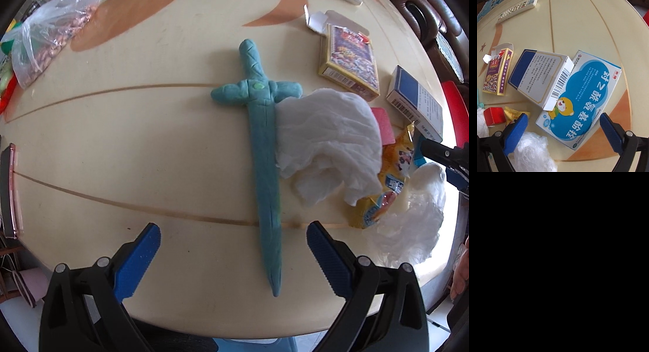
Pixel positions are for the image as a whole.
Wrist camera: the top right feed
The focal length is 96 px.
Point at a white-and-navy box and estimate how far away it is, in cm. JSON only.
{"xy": [539, 74], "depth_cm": 10.8}
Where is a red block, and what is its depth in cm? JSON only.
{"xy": [494, 116], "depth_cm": 12.7}
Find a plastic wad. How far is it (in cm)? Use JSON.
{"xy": [533, 154], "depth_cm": 8.6}
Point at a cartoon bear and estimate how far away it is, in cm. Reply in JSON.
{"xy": [565, 106], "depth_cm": 10.8}
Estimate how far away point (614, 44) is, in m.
0.128
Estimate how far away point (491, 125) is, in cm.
13.1
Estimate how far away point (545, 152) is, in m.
0.100
